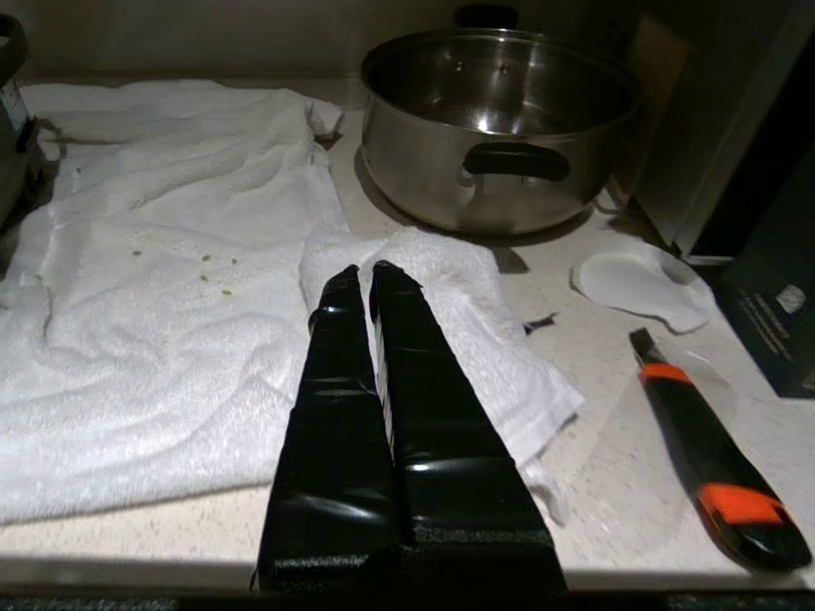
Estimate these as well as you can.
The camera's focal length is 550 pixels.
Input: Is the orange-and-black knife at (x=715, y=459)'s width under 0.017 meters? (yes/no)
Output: no
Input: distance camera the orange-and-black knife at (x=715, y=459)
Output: 0.33 meters
